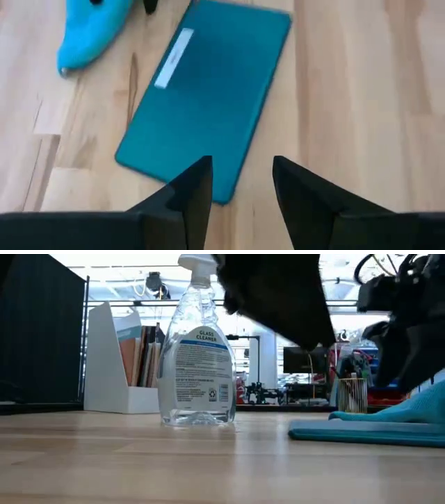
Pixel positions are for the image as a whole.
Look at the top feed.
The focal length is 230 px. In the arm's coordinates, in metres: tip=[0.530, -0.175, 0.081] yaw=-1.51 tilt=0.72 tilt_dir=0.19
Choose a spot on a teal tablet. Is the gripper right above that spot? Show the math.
Teal tablet: pixel (205, 97)
Where the gripper would land: (248, 184)
Gap right in the image ≈ -0.035 m
Gap up in the image ≈ 0.077 m
Image right, in the arm's axes = (cos(yaw), sin(yaw)) = (cos(-1.51), sin(-1.51)) = (0.061, -0.998)
Image up, in the arm's axes = (-sin(yaw), cos(yaw)) = (0.998, 0.061)
Move = gap right × image right + gap up × image up = -0.035 × (0.061, -0.998) + 0.077 × (0.998, 0.061) = (0.075, 0.040) m
Goal = tip + move = (0.530, -0.175) + (0.075, 0.040) = (0.605, -0.135) m
Distance to move = √(0.075² + 0.040²) = 0.085 m
Lined up (within 0.02 m)? 0.085 ≥ 0.02, so no
